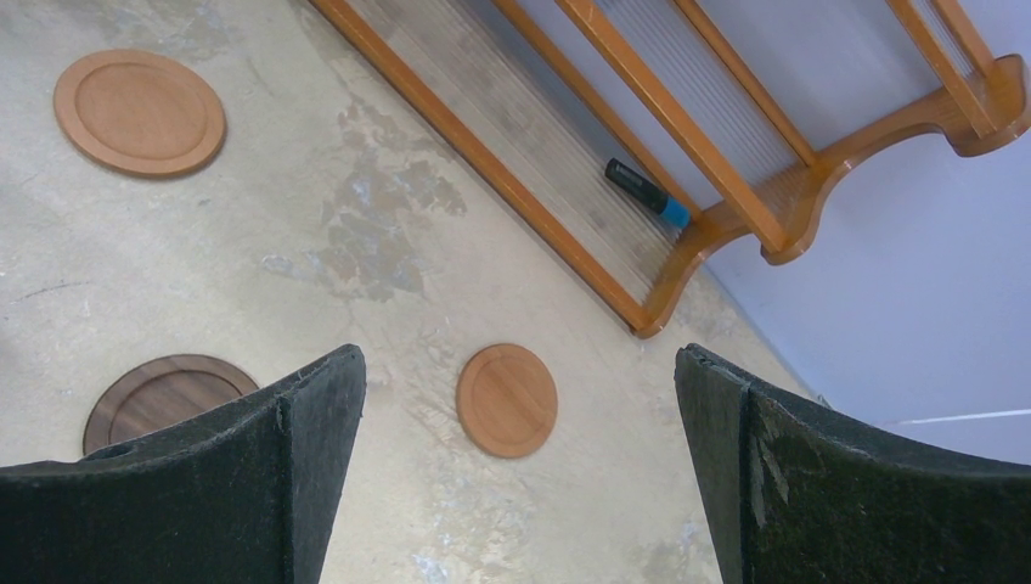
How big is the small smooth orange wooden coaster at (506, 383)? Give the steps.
Real span ~ 8.8 cm
Edge pixels: (507, 344), (507, 456)
Apparent span = 456 - 344 = 112 px
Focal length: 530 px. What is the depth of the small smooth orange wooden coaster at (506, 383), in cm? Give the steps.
Depth = focal length * real span / apparent span = 530 * 8.8 / 112 = 41.6 cm
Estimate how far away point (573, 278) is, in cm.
49.9
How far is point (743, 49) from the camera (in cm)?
45.9
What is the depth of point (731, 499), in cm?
11.0
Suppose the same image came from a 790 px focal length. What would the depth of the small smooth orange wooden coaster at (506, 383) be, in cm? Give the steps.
Depth = focal length * real span / apparent span = 790 * 8.8 / 112 = 62.1 cm
